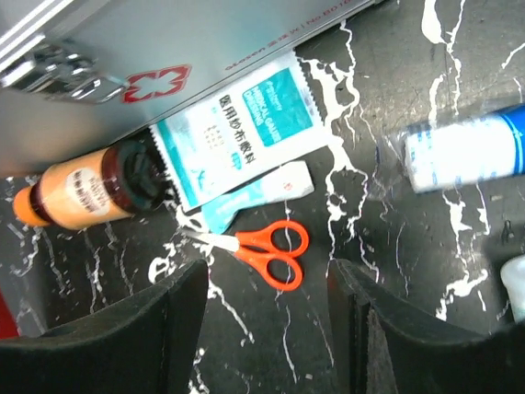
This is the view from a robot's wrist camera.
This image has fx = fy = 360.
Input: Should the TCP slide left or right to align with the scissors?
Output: Left.
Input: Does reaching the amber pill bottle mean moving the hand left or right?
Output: Left.
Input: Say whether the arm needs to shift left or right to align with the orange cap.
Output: Left.
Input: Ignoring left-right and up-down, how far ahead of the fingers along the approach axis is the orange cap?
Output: 7.7 centimetres.
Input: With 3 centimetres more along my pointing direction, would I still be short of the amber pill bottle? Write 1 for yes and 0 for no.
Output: 1
